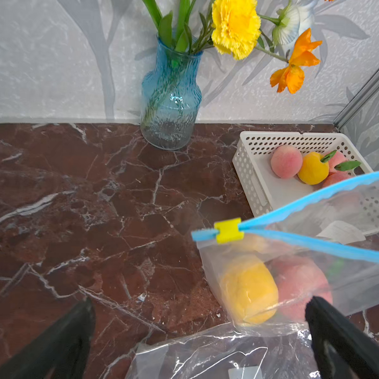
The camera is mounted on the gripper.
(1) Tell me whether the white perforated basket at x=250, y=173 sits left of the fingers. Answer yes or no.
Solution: no
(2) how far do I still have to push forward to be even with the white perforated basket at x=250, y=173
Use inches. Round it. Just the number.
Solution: 14
